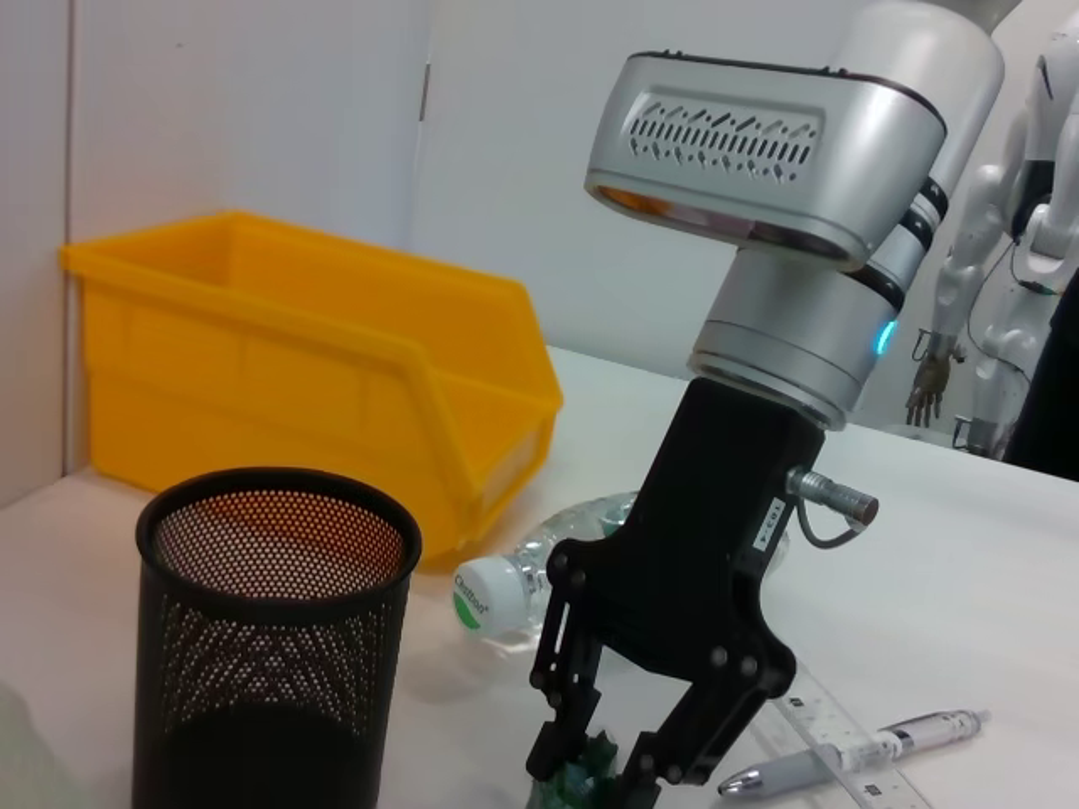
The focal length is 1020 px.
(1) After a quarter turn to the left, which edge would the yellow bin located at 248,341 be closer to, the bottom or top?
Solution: Bottom.
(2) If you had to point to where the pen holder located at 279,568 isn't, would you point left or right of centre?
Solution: Right.
